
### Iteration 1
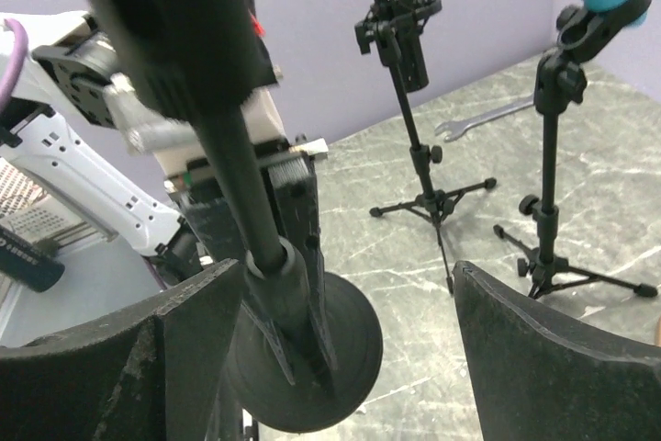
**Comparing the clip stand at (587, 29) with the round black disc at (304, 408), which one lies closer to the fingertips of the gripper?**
round black disc


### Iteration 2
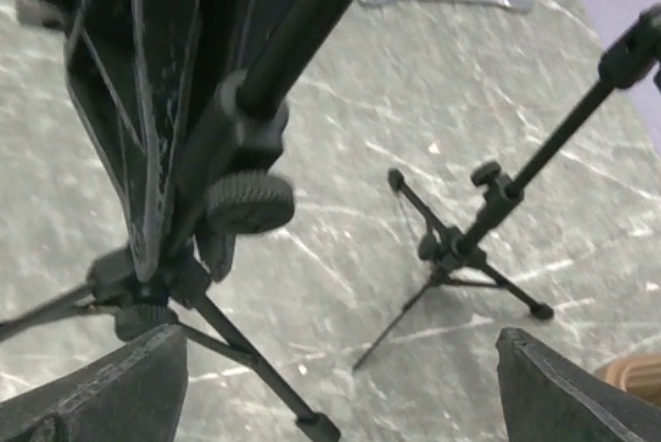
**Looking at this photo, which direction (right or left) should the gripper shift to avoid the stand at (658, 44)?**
left

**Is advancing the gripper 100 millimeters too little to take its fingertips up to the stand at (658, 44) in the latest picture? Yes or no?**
yes

